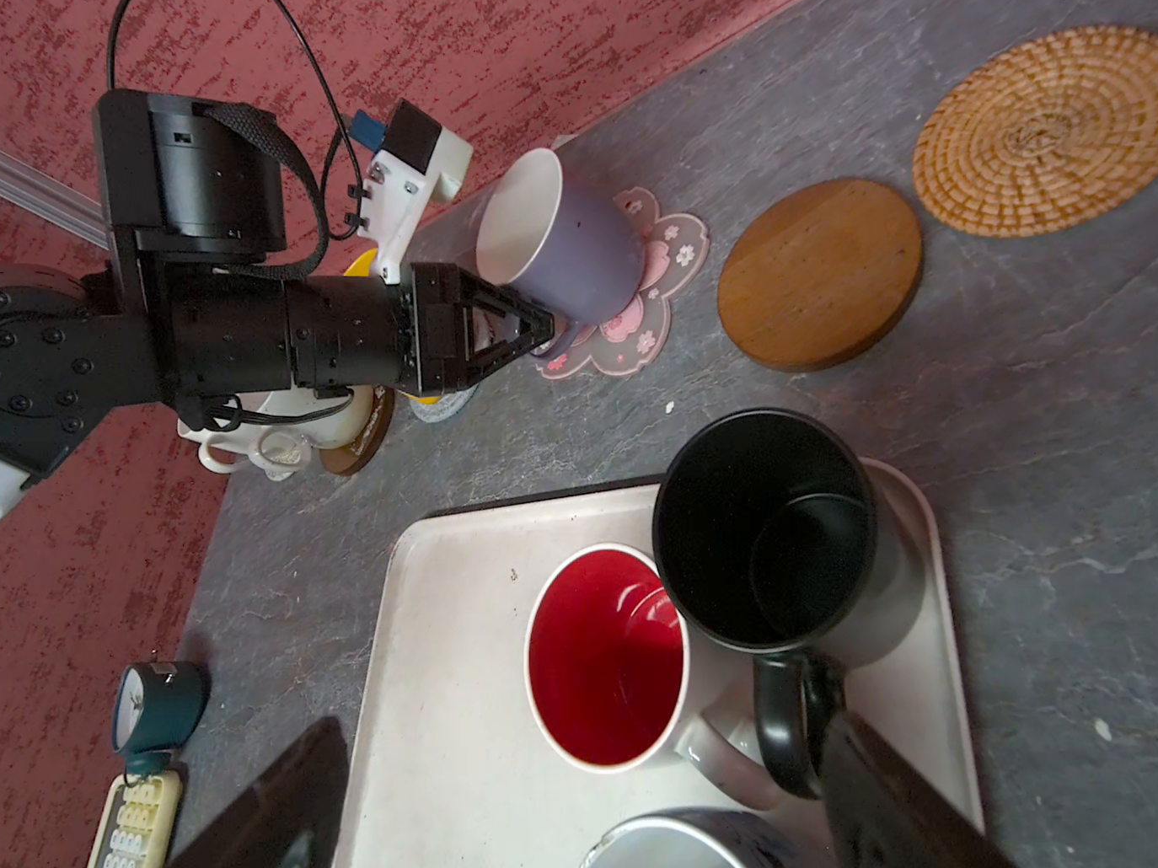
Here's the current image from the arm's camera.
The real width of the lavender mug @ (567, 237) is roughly eight centimetres.
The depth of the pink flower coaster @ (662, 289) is forty centimetres.
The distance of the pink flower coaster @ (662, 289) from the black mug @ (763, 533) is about eighteen centimetres.
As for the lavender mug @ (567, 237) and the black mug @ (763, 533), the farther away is the lavender mug.
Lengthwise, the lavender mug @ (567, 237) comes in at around twelve centimetres.
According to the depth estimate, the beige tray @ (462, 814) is thirty-five centimetres from the camera.
